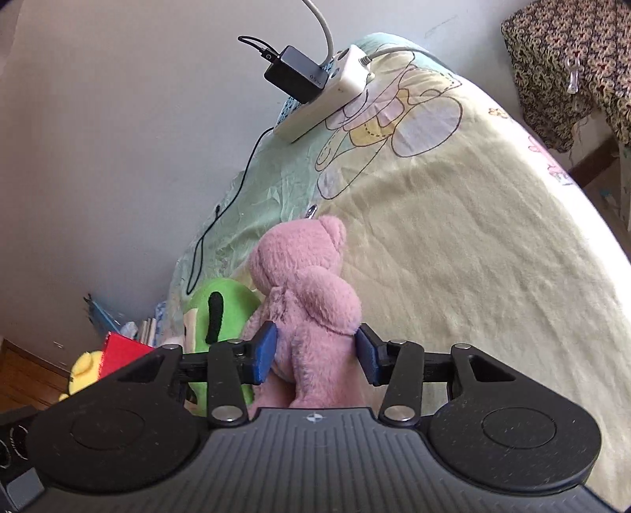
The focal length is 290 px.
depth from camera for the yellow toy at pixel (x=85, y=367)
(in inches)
about 9 in
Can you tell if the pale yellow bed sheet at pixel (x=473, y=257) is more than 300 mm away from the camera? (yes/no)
no
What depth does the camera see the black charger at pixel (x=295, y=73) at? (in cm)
about 29 cm
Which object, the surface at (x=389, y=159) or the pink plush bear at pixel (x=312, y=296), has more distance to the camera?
the surface at (x=389, y=159)
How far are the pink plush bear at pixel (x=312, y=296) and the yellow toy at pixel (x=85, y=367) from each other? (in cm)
about 29 cm
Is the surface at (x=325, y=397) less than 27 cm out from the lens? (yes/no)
yes
